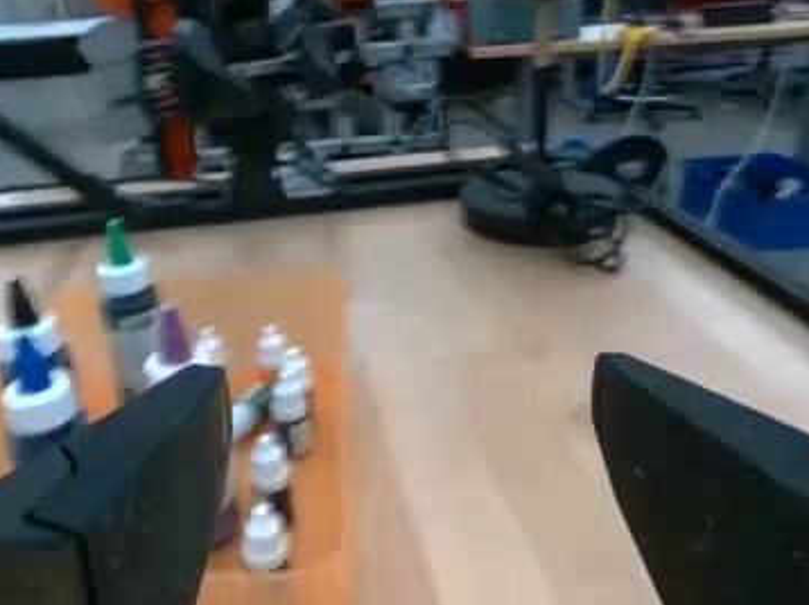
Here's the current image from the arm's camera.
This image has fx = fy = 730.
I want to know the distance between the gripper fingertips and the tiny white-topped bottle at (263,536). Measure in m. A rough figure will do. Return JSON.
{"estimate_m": 0.21}

